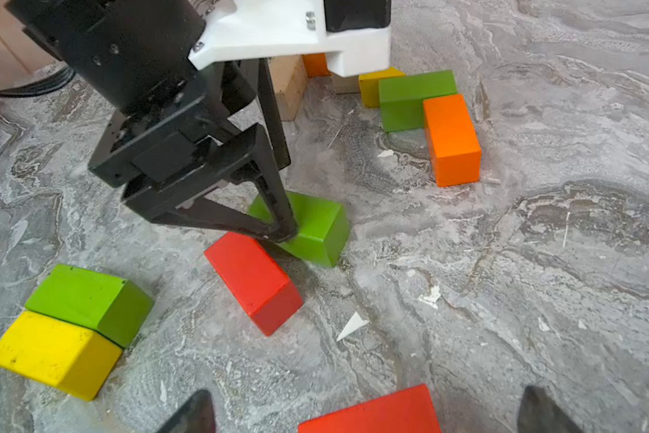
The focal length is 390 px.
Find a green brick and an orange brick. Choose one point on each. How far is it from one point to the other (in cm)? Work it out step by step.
Green brick: pixel (101, 302), depth ≈ 22.7 cm
Orange brick: pixel (451, 133), depth ≈ 26.7 cm
Gap across the image ≈ 23.5 cm
Depth gap = 26.7 − 22.7 = 4.0 cm
Total distance = √(gap across the image² + depth gap²) = √(23.5² + 4.0²) = 23.8 cm
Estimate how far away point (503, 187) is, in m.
0.268
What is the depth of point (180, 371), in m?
0.224
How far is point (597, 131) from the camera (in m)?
0.286
